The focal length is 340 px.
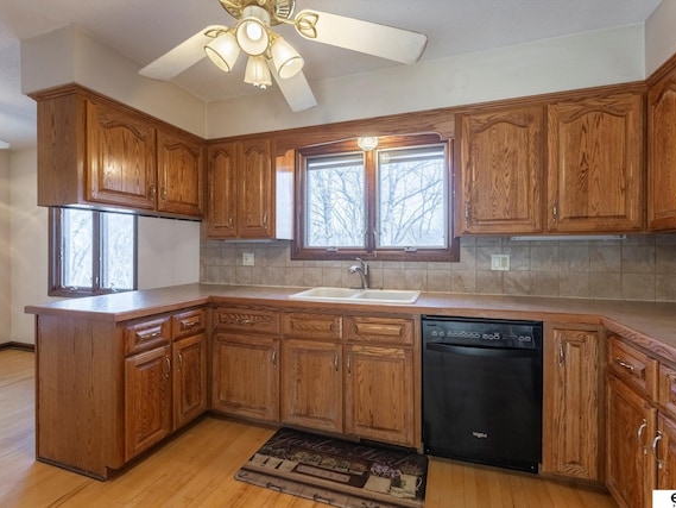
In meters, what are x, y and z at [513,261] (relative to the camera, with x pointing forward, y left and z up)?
(2.28, -1.19, -0.05)

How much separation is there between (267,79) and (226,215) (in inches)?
59.5

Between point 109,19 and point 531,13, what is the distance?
7.59ft

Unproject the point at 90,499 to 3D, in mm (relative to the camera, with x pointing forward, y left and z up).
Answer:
(1669, 1212, -1201)

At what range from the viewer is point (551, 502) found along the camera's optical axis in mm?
1629

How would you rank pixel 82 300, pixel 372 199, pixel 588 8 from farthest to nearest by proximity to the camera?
1. pixel 372 199
2. pixel 82 300
3. pixel 588 8

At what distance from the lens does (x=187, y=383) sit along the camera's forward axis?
2.24 meters

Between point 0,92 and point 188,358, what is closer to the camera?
point 188,358

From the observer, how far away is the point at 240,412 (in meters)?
2.34

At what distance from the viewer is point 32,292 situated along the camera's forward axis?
4.22m

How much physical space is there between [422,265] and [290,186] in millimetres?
1260

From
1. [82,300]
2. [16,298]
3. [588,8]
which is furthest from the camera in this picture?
[16,298]

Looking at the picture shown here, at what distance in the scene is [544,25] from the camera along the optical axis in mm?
1917

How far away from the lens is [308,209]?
2.90 metres

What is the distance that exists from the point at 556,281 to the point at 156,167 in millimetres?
2894

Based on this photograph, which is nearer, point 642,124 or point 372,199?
point 642,124

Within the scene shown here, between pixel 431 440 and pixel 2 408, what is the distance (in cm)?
325

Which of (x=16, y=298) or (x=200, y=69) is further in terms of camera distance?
(x=16, y=298)

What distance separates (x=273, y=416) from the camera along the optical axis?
2250mm

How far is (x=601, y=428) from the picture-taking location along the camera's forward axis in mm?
1660

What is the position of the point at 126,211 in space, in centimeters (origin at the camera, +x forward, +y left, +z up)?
(238, 148, 30)

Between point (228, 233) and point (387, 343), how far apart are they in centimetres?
159

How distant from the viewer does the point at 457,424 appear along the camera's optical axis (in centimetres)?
189
